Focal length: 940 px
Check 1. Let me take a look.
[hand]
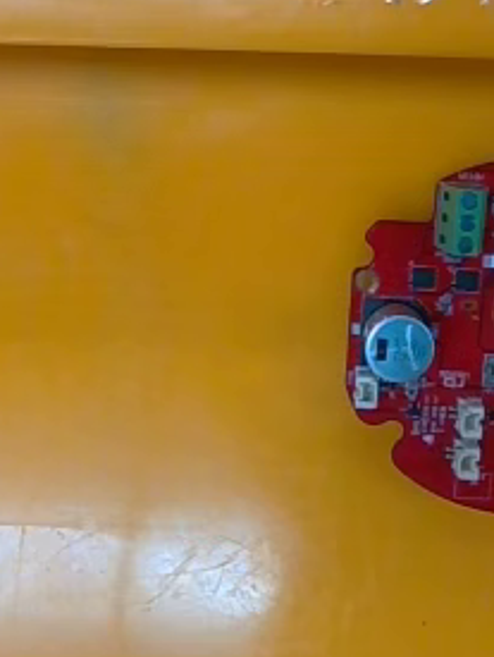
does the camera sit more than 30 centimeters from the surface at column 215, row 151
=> no
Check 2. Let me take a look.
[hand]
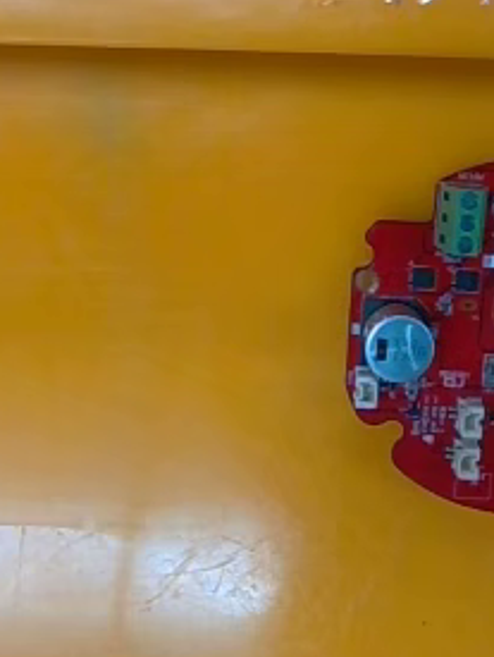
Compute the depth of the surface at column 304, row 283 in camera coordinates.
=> 23.5 centimeters
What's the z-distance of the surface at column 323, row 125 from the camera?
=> 22.0 centimeters
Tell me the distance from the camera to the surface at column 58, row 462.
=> 26.1 centimeters
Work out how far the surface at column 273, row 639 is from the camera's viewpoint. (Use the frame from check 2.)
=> 28.0 centimeters
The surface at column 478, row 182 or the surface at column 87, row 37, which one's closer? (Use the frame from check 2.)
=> the surface at column 87, row 37
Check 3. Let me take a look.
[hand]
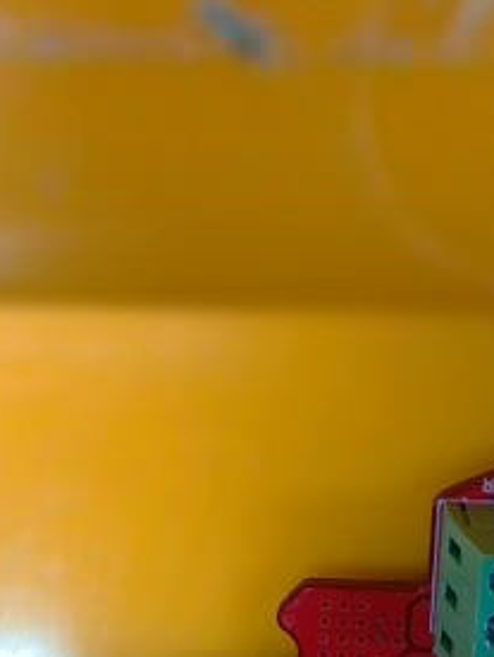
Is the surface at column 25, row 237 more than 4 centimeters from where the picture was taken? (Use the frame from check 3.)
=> yes
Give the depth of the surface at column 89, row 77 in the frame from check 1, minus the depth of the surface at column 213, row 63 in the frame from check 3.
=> 13.1 centimeters
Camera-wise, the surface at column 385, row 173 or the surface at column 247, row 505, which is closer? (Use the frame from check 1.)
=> the surface at column 385, row 173
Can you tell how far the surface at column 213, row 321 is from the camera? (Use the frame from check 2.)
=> 24.2 centimeters
